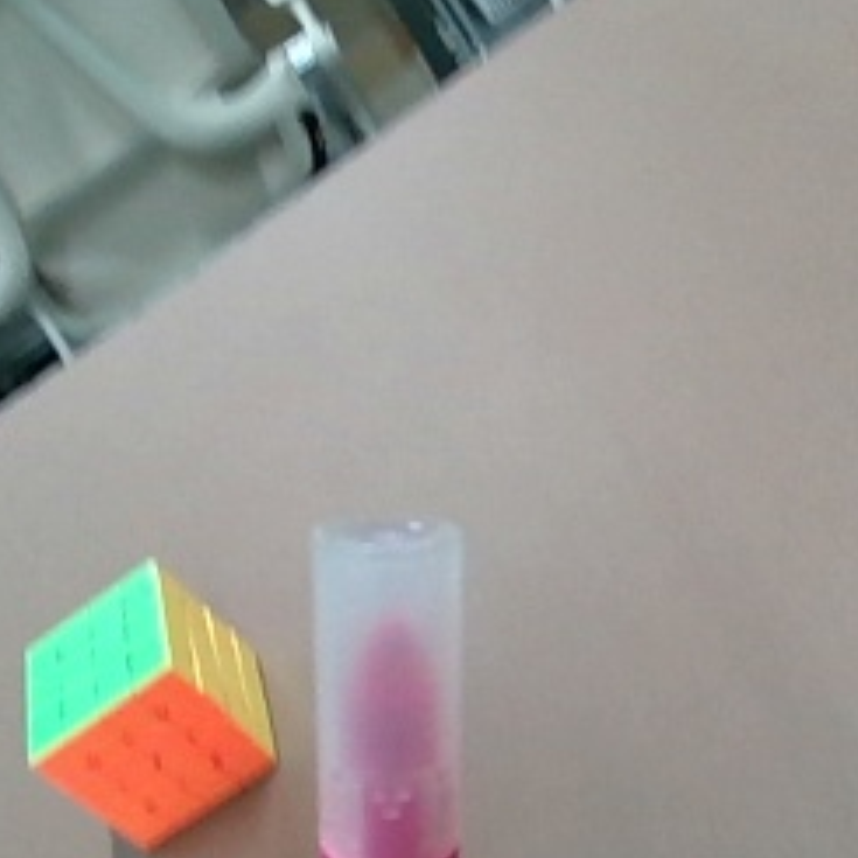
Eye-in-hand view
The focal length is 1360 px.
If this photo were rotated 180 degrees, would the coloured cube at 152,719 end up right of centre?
yes
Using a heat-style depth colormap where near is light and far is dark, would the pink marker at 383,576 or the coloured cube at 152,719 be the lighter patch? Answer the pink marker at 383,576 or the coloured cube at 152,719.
the pink marker
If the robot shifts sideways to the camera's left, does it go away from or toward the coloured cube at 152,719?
toward
